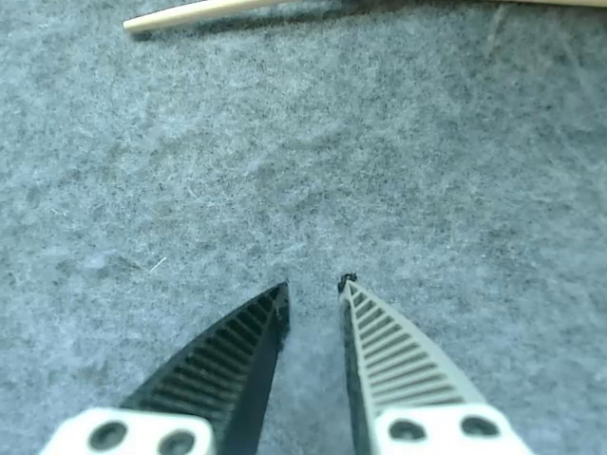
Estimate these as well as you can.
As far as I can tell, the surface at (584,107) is 12.9 cm from the camera.
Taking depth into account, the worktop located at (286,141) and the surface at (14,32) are 11.8 cm apart.
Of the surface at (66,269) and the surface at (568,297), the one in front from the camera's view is the surface at (568,297).
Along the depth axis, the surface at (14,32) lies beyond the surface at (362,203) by 2.8 cm.
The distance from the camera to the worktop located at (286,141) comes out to 14.3 cm.
